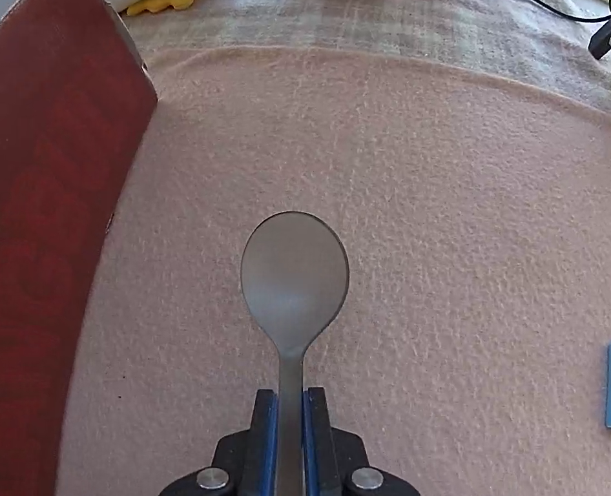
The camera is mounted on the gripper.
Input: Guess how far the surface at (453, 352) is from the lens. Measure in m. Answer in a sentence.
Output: The surface at (453, 352) is at a depth of 0.135 m.
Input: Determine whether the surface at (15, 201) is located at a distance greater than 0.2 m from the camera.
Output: No.
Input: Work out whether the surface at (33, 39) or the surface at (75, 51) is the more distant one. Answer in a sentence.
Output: Of the pair the surface at (33, 39) and the surface at (75, 51), the one farther out is the surface at (75, 51).
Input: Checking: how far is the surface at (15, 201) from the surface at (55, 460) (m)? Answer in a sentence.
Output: The Euclidean distance from the surface at (15, 201) to the surface at (55, 460) measures 0.106 m.
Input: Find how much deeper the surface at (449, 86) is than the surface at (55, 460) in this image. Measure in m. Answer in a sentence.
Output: Depth-wise, the surface at (449, 86) exceeds the surface at (55, 460) by 0.061 m.
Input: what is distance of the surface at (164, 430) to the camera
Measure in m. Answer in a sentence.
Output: From where the picture was taken, the surface at (164, 430) is about 0.131 m away.
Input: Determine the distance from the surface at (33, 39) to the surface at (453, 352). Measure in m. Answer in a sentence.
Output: The distance from the surface at (33, 39) to the surface at (453, 352) is 0.187 m.
